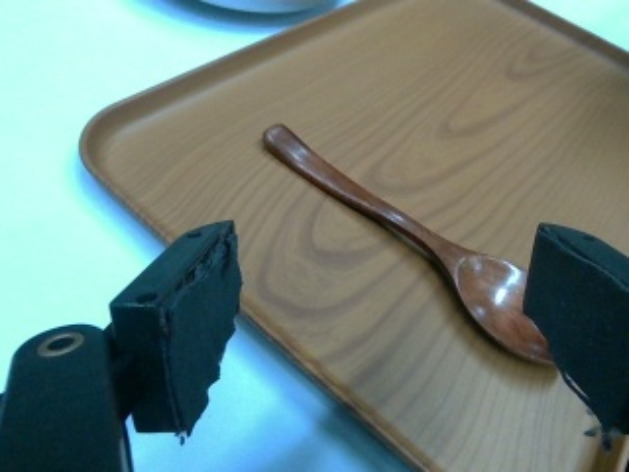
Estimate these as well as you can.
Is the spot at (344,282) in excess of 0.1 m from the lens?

Yes

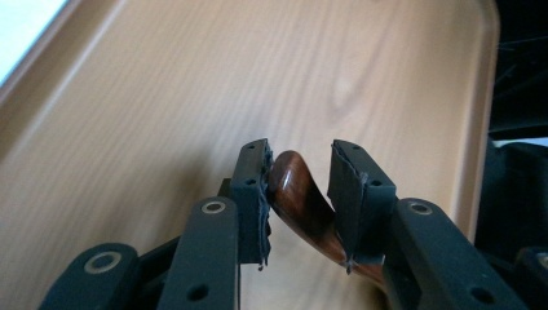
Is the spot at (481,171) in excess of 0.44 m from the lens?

No

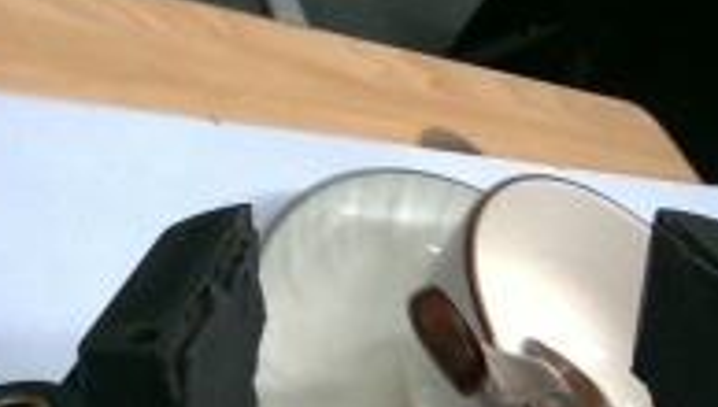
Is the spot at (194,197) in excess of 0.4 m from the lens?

No

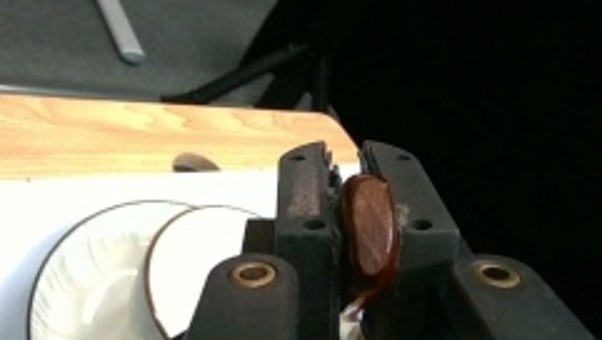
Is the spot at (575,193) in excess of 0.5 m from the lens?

Yes

